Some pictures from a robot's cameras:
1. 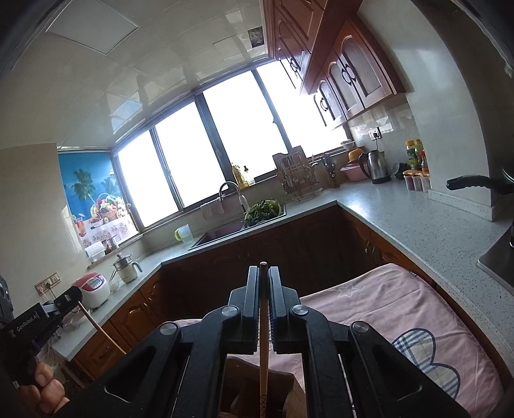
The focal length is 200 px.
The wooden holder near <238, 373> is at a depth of 21.3 centimeters.
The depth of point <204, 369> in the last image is 4.7 centimeters.
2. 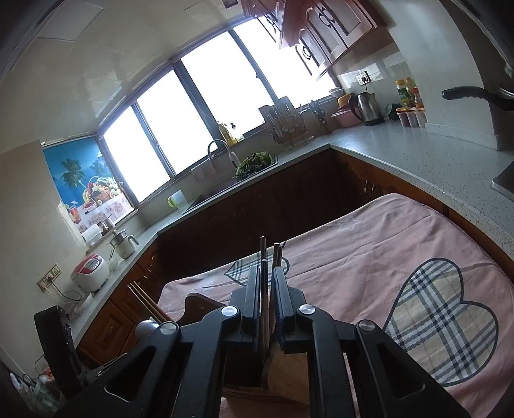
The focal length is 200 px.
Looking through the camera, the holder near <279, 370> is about 12.9 centimeters away.
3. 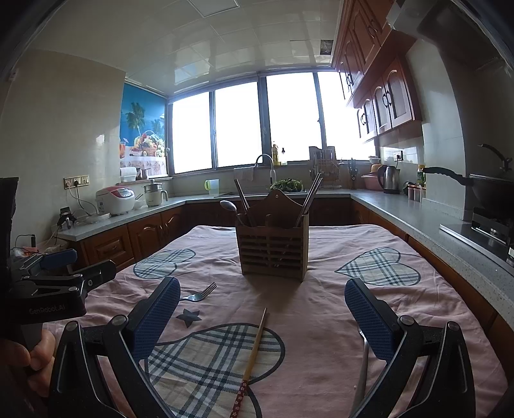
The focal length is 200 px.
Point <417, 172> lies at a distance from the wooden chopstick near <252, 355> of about 150.4 centimeters.
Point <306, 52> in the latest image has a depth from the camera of 148.8 centimeters.
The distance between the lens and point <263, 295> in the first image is 11.1 centimeters.
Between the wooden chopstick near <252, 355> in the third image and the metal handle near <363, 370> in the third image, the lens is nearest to the metal handle.
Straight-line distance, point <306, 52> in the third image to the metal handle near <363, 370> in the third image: 238.0 centimeters.
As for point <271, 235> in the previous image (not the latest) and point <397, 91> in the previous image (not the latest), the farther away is point <271, 235> in the previous image (not the latest).
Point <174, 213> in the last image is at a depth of 156.2 centimeters.
